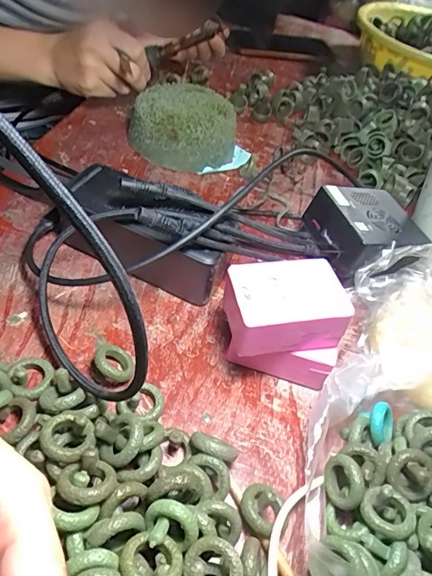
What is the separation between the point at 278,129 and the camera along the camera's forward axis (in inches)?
20.56

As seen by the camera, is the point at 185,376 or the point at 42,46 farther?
the point at 42,46

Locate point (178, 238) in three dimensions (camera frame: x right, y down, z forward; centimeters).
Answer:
(-2.3, -3.1, 27.7)

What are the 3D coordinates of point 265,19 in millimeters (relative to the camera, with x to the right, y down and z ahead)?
(80, -430, 705)

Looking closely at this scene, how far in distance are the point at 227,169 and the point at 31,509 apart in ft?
1.216

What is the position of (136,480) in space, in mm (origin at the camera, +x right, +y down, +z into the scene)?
(-40, 98, 224)

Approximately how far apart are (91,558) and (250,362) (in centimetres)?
14.6

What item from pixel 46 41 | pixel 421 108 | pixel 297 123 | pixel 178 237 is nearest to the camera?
pixel 178 237

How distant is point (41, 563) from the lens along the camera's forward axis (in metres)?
0.151

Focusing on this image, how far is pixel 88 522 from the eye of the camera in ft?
0.660

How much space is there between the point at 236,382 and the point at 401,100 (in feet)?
1.326

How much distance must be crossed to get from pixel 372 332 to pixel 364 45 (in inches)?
17.84

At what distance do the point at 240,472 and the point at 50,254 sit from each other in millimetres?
181

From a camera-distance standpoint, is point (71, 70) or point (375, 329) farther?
point (71, 70)

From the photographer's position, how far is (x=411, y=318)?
31.1 cm

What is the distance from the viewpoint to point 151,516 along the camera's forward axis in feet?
0.691

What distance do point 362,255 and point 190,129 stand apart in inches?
7.96

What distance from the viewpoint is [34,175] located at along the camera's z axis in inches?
4.67

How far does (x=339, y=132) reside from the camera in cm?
48.7

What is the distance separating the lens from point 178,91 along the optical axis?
0.451 m

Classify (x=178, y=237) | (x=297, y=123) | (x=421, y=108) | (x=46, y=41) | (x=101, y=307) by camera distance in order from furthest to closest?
1. (x=297, y=123)
2. (x=421, y=108)
3. (x=46, y=41)
4. (x=101, y=307)
5. (x=178, y=237)

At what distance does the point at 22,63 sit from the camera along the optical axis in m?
0.439
